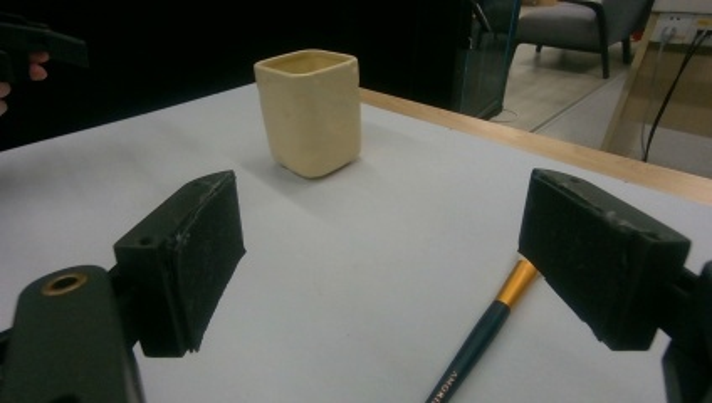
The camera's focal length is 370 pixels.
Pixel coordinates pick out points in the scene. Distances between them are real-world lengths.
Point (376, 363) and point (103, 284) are 175 millimeters apart.
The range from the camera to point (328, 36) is 1128 millimeters.
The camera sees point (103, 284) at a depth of 62 millimeters.
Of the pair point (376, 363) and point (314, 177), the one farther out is point (314, 177).
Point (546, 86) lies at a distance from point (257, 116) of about 2789 millimeters.
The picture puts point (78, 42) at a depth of 346 millimeters.
